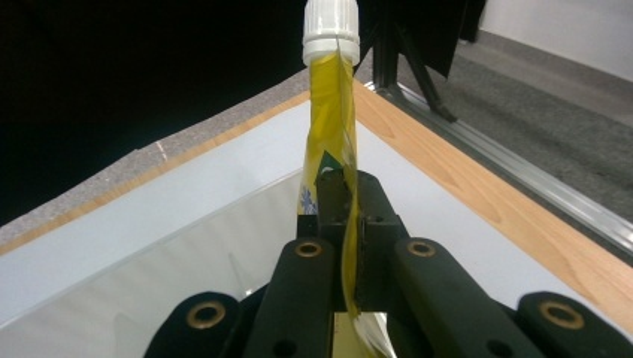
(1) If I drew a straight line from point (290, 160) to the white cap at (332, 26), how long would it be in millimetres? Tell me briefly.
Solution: About 246 mm.
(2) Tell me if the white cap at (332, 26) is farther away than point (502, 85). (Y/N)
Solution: N
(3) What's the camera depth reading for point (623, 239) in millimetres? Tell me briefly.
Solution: 894 mm or so.
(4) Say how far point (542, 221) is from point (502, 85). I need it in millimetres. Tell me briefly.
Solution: Best guess: 1330 mm.
